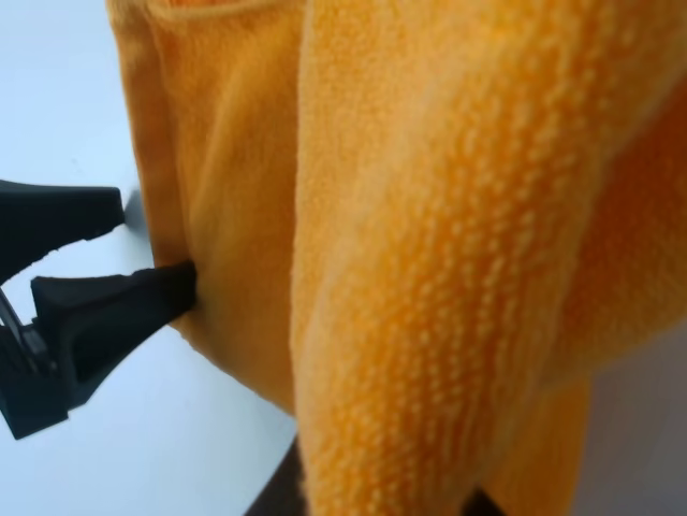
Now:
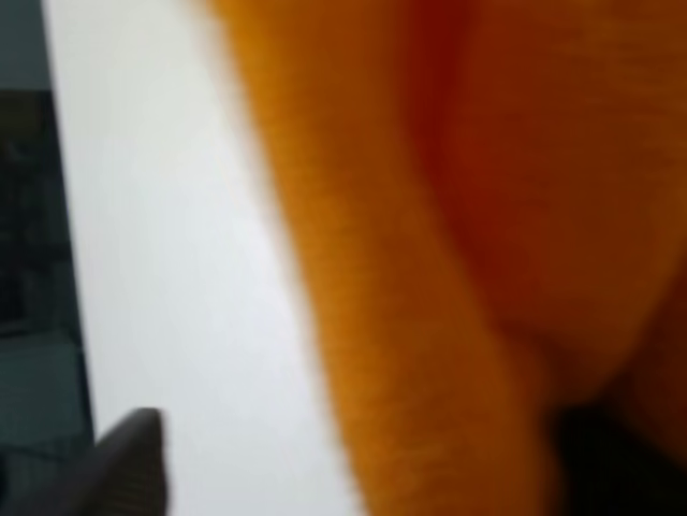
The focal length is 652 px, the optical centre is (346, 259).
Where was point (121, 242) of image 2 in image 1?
out of view
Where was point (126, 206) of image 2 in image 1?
out of view
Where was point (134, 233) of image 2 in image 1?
out of view
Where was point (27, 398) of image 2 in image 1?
out of view
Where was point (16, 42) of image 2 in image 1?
out of view
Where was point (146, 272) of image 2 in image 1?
out of view
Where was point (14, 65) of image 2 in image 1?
out of view
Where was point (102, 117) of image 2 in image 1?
out of view
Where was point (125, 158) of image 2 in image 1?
out of view
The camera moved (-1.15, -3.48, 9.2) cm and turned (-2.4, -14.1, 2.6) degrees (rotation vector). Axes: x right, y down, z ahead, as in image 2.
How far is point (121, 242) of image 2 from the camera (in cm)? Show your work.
In image 1: out of view, so can't triangulate
Depth by eye ≈ 43.8 cm
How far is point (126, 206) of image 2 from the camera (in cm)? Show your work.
In image 1: out of view, so can't triangulate
Depth by eye ≈ 42.1 cm
